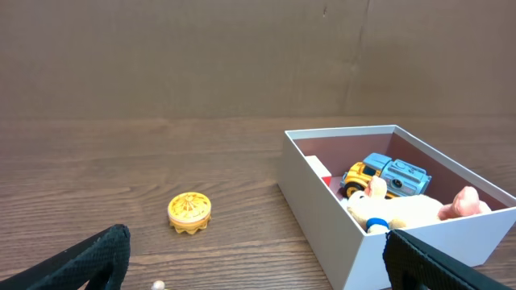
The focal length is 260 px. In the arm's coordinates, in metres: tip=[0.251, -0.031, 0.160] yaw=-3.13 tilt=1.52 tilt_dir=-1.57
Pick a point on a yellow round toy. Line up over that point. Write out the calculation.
Yellow round toy: pixel (190, 205)
Where the gripper would land: below the image
Error right in the image ≈ -0.070 m
Error up in the image ≈ 0.180 m
Image right, in the arm's axes = (cos(yaw), sin(yaw)) = (cos(-3.13), sin(-3.13)) = (-1.000, -0.012)
Image up, in the arm's axes = (-sin(yaw), cos(yaw)) = (0.012, -1.000)
Move = error right * image right + error up * image up = -0.070 * (-1.000, -0.012) + 0.180 * (0.012, -1.000) = (0.072, -0.179) m
Goal = tip + move = (0.251, -0.031) + (0.072, -0.179) = (0.323, -0.210) m
Length of the move = sqrt(0.072^2 + (-0.179)^2) = 0.193 m
Lined up before moving (within 0.02 m)? 0.193 >= 0.02, so no
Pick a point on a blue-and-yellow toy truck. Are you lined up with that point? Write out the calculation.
Blue-and-yellow toy truck: pixel (407, 180)
Where the gripper would land: below the image
Error right in the image ≈ 0.199 m
Error up in the image ≈ 0.202 m
Image right, in the arm's axes = (cos(yaw), sin(yaw)) = (cos(-3.13), sin(-3.13)) = (-1.000, -0.012)
Image up, in the arm's axes = (-sin(yaw), cos(yaw)) = (0.012, -1.000)
Move = error right * image right + error up * image up = 0.199 * (-1.000, -0.012) + 0.202 * (0.012, -1.000) = (-0.197, -0.204) m
Goal = tip + move = (0.251, -0.031) + (-0.197, -0.204) = (0.054, -0.235) m
Length of the move = sqrt((-0.197)^2 + (-0.204)^2) = 0.284 m
Lined up (within 0.02 m)? 0.284 >= 0.02, so no
